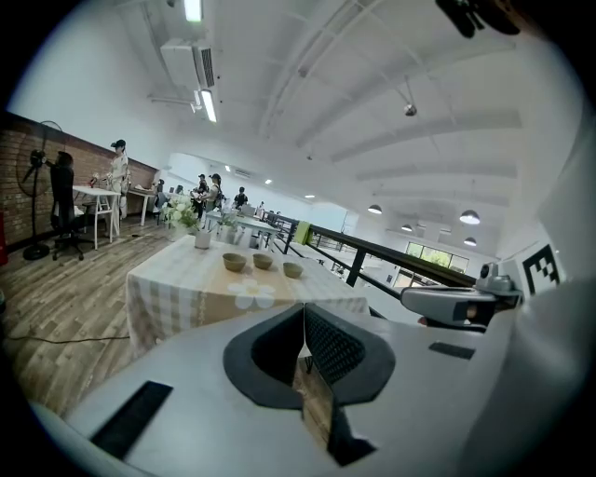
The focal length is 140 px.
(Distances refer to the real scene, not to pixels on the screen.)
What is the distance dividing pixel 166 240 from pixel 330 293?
9.096 ft

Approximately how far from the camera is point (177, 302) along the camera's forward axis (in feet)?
0.878

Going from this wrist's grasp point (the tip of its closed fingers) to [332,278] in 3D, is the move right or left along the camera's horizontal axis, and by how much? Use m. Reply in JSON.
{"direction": "right", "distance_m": 0.188}

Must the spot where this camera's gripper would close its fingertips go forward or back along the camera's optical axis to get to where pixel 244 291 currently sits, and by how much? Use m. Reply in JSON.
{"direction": "forward", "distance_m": 0.263}

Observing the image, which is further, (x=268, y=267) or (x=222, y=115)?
(x=222, y=115)

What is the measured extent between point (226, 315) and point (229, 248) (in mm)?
505

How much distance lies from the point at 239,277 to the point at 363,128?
10.938 ft

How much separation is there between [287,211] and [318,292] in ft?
15.430

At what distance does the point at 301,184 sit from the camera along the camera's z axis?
3.860m

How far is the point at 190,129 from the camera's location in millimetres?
2476

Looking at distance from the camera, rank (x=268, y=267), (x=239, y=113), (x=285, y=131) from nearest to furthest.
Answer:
(x=268, y=267)
(x=239, y=113)
(x=285, y=131)

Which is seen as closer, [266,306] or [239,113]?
[266,306]

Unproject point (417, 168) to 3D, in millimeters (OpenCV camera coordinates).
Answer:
(2948, -1679, 2643)

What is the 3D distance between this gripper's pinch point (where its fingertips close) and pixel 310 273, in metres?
0.647

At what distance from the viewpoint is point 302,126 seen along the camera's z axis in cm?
268.6

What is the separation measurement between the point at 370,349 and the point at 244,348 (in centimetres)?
5.3

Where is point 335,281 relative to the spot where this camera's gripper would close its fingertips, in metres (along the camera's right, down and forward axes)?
(0.189, 0.183, 0.588)

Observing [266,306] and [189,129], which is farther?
[189,129]

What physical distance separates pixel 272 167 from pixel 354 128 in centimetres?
219.7

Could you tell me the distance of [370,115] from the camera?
1.905 meters

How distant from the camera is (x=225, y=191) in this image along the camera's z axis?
15.037 ft

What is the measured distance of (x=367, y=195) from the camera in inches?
180.33

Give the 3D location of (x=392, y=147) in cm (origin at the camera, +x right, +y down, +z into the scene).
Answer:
(207.7, -194.7, 244.4)

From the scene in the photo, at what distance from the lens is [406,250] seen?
15.436ft

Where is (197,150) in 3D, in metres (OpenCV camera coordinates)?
(-2.467, -2.126, 2.732)

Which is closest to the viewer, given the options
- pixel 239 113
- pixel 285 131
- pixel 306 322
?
pixel 306 322

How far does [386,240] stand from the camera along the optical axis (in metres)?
4.930
